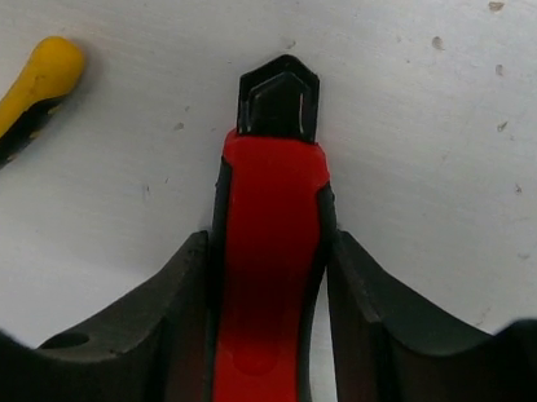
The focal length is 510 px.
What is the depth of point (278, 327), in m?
0.129
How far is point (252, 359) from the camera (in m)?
0.131
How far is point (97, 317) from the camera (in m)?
0.087
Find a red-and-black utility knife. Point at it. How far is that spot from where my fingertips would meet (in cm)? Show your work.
Where the fingertips would meet: at (267, 246), depth ≈ 14.9 cm
Red-and-black utility knife: at (274, 221), depth ≈ 12.1 cm
Forward = object depth − fingertip depth = 12.1 − 14.9 = -2.8 cm
Right of the fingertips ≈ 0.2 cm
Down from the fingertips ≈ -1.0 cm
Straight-line distance = √(forward² + right² + down²) = √((-2.8)² + 0.2² + (-1.0)²) = 3.0 cm
